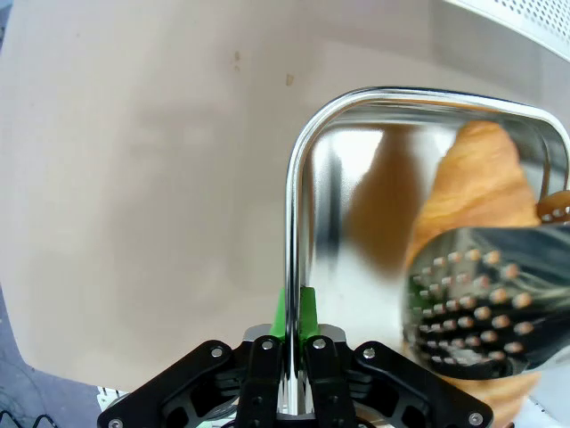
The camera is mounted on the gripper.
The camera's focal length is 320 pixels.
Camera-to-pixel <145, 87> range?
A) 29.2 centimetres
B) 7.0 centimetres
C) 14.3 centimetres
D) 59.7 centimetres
A) 29.2 centimetres
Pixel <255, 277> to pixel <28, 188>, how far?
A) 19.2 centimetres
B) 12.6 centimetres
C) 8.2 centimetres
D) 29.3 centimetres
D) 29.3 centimetres
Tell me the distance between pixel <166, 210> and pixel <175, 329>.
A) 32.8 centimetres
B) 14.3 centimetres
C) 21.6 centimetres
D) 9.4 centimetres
B) 14.3 centimetres
